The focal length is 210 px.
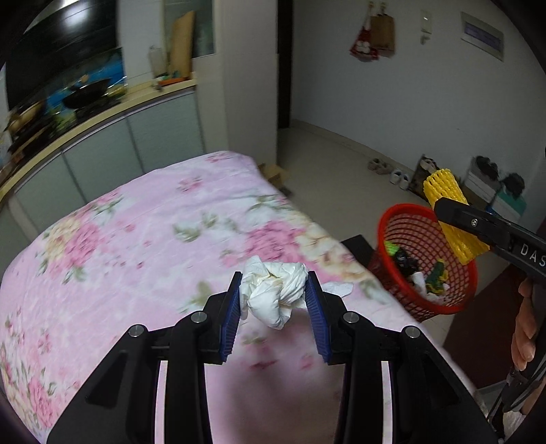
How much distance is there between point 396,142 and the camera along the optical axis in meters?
1.555

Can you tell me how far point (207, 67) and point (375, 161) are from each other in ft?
5.021

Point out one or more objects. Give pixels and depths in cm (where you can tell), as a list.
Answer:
- sleeve (459,242)
- kitchen counter (106,114)
- small white scrap (338,289)
- pink floral table cover (137,239): 23.8 cm
- crumpled white paper wad (271,294): 9.8 cm
- red mesh basket (403,219)

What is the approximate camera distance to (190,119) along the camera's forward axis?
95.6 centimetres

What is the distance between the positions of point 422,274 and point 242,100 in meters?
0.936

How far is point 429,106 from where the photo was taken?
1.112m

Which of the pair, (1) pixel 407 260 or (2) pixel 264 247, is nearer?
(2) pixel 264 247

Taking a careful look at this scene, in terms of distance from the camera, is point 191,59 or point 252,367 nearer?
point 252,367

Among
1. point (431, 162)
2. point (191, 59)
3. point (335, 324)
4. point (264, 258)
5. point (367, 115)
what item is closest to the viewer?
point (335, 324)

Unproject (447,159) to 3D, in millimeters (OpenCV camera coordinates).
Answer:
(1456, -558, 1224)

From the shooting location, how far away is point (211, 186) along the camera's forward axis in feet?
1.027

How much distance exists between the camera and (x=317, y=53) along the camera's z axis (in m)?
1.516

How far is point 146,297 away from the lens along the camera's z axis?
0.613 feet

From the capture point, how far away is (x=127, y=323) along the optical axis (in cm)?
16.4

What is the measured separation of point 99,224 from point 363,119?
2.082 meters

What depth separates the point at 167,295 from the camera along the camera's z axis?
0.628 ft

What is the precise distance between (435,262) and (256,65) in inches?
39.02

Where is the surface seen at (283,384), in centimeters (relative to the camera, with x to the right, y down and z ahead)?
(1.0, 13.0, 13.9)
